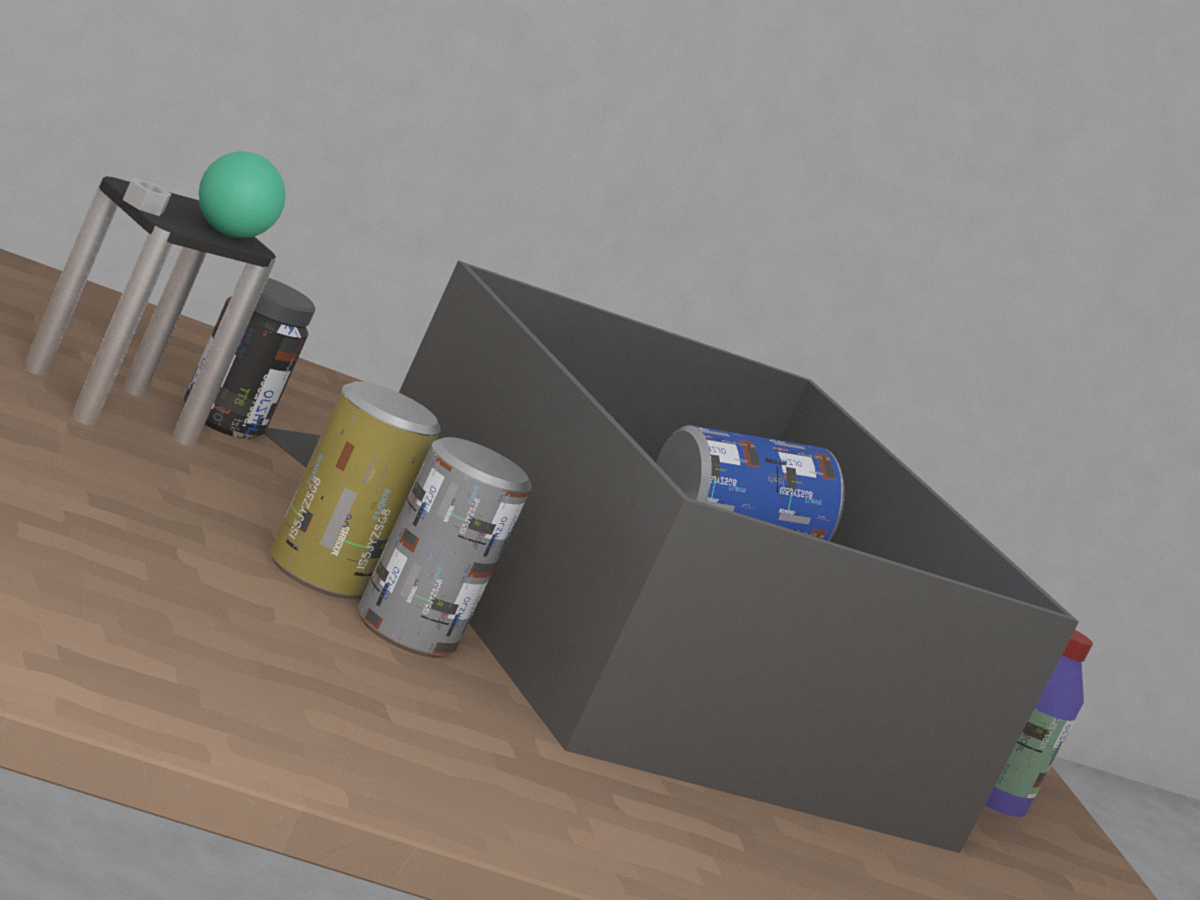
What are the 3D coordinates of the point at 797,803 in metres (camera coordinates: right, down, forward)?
(0.122, 0.218, 2.060)

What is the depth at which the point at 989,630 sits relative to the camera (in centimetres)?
206.1

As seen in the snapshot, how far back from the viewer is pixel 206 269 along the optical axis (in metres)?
4.747

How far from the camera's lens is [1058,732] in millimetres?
2235

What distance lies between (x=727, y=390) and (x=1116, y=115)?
287.2cm

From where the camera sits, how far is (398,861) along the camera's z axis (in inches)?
68.79

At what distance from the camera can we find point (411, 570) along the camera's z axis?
79.07 inches

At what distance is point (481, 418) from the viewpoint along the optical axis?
7.166 ft

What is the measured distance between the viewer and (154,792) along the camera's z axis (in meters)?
1.702

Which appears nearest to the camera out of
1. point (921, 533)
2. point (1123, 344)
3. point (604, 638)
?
point (604, 638)

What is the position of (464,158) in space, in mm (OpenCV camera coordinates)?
(-196, -421, 4810)

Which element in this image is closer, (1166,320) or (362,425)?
(362,425)

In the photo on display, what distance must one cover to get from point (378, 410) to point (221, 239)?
0.704 feet

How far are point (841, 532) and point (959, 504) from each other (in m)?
3.021

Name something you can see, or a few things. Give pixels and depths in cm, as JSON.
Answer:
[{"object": "nut", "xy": [147, 196], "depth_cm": 214.3}]

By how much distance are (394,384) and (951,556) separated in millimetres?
2764

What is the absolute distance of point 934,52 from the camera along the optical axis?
499.1cm

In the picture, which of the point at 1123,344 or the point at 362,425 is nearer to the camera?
the point at 362,425
